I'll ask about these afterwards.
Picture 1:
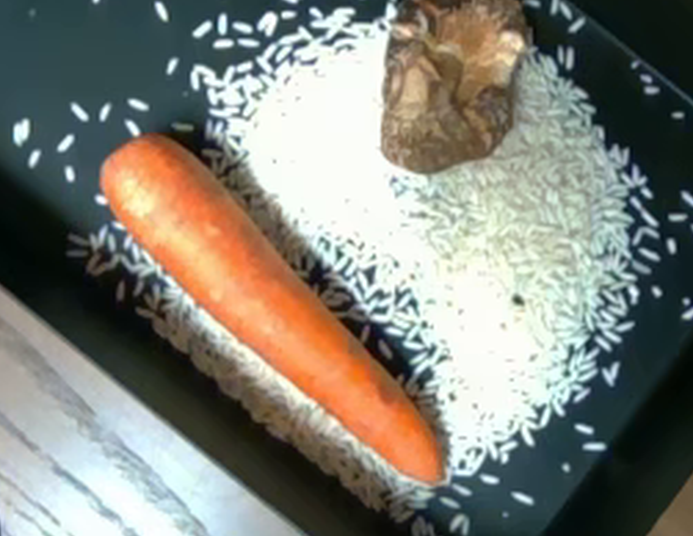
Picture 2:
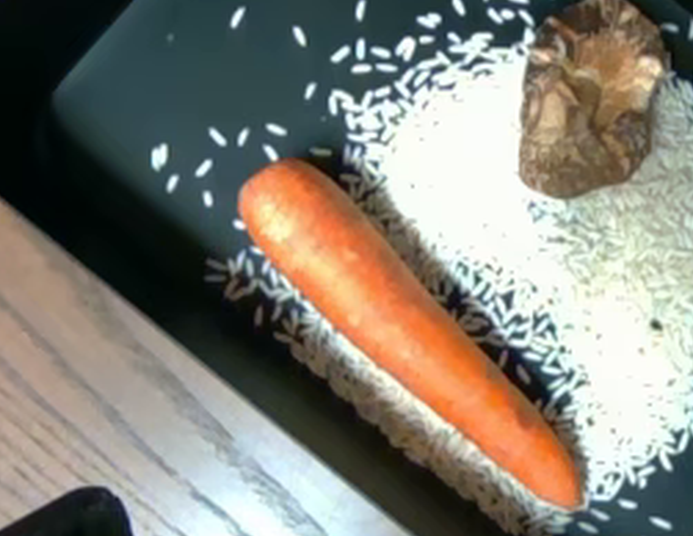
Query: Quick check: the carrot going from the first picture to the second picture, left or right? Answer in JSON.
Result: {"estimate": "right"}
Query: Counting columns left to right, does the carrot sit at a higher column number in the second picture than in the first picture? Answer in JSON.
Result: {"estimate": "yes"}
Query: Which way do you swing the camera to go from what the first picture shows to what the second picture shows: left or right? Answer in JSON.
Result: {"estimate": "left"}
